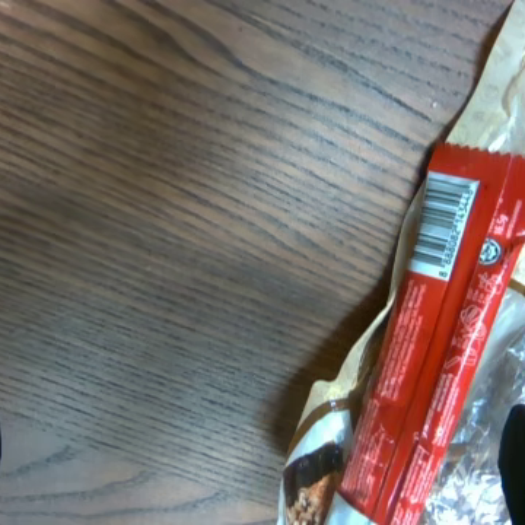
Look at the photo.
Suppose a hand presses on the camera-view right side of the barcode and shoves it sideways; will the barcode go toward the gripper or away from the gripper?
toward the gripper
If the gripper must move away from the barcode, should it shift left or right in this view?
left
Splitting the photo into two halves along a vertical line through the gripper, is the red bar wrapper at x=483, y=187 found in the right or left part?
right
